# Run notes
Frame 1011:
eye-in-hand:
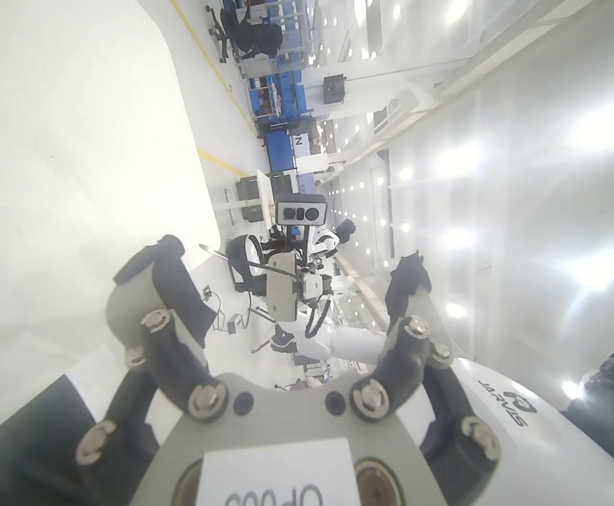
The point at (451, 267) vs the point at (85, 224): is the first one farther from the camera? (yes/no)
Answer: yes
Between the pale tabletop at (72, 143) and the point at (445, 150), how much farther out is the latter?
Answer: approx. 5.47 m
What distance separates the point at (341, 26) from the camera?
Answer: approx. 5.89 m
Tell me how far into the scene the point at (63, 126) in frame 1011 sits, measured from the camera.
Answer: approx. 0.27 m
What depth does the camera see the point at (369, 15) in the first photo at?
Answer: approx. 5.86 m
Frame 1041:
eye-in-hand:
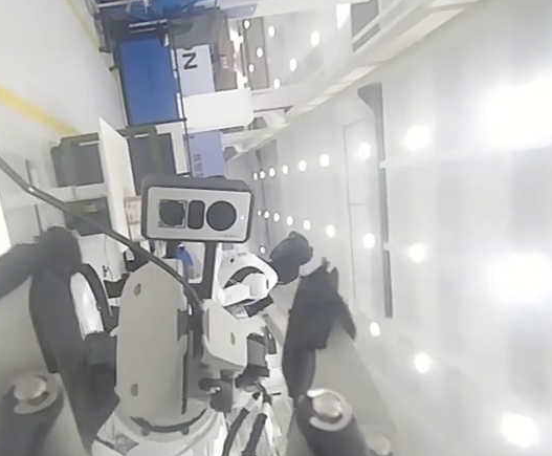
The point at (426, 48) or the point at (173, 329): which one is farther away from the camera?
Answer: the point at (426, 48)
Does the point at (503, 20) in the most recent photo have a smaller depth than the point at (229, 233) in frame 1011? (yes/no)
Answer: no
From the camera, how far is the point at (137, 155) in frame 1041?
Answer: approx. 3.45 m
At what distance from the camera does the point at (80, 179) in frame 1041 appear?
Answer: approx. 3.22 m
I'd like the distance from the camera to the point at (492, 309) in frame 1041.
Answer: approx. 6.54 m
